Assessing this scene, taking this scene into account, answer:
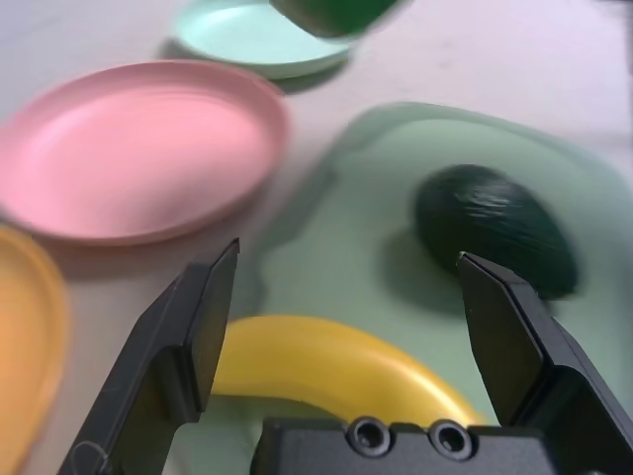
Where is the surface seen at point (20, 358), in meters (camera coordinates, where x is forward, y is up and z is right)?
(0.191, -0.059, -0.145)

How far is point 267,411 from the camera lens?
0.18m

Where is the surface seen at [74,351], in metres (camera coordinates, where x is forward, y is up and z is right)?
(0.200, -0.058, -0.124)

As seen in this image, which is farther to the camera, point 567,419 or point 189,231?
point 189,231

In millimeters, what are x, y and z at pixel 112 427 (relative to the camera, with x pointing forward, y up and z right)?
(63, -30, -33)

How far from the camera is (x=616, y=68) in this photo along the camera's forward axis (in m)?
0.41

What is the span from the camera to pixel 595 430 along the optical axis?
0.07m

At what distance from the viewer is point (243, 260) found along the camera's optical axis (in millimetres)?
238

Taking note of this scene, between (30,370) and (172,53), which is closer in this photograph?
(30,370)

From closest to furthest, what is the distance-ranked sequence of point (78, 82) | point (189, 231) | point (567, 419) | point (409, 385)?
point (567, 419), point (409, 385), point (189, 231), point (78, 82)

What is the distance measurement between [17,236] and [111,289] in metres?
0.06

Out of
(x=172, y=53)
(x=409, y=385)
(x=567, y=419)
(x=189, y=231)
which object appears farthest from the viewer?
(x=172, y=53)

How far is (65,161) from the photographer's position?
28.2 centimetres

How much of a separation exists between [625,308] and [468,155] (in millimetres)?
147

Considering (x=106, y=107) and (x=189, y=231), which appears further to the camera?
(x=106, y=107)

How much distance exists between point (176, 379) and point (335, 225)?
0.18 meters

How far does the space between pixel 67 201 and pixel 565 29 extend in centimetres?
55.3

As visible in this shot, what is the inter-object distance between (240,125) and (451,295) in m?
0.21

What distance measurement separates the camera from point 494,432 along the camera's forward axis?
6.1 centimetres

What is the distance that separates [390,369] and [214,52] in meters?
0.35

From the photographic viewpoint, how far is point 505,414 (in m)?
0.09

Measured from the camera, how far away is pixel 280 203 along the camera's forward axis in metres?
0.27

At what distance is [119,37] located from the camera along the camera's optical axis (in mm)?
412
